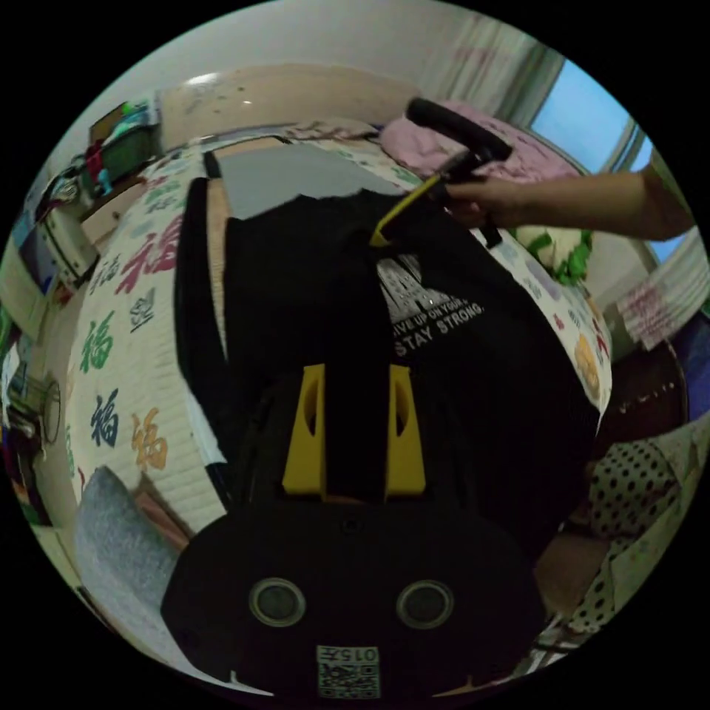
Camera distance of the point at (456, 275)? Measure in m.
0.302 meters.
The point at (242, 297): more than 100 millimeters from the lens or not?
Yes.
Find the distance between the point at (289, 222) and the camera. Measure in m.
0.286 meters.
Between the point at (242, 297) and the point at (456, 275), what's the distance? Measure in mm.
316 millimeters.
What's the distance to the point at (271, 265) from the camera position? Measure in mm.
240 millimeters.
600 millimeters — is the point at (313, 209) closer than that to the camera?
Yes.
